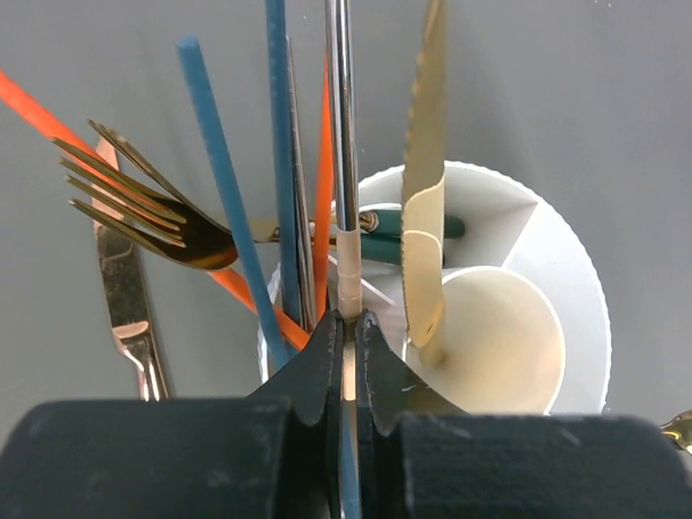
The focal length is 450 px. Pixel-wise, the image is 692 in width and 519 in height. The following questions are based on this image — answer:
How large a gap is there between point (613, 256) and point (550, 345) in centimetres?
18.7

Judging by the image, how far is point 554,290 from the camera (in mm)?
203

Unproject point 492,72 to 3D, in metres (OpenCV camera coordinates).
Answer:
(0.098, -0.125, 0.296)

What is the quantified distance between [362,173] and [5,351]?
21.1 cm

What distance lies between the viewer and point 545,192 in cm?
29.8

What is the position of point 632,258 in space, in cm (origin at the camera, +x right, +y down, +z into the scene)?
(20.1, -0.1, 31.0)

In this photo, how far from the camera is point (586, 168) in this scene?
12.11 inches

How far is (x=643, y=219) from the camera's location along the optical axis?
31.6cm

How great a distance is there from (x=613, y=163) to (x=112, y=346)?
0.342 metres

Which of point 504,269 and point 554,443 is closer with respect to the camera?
point 554,443

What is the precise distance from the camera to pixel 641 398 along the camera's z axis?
303mm

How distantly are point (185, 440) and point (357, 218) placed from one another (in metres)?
0.094

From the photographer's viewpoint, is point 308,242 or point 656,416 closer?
point 308,242

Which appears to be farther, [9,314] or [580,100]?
[580,100]

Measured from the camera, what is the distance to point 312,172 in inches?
10.22

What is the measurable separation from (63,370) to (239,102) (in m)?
0.171

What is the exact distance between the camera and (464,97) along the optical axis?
0.290m

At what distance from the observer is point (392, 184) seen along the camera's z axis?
7.09 inches

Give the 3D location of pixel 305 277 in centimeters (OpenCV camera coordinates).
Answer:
(-1.4, 0.6, 15.0)

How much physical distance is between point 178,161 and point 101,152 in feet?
0.129

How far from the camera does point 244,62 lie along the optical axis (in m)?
0.258

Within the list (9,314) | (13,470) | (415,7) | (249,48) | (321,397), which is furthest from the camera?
(415,7)

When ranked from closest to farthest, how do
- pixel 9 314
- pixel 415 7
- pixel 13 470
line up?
pixel 13 470 < pixel 9 314 < pixel 415 7
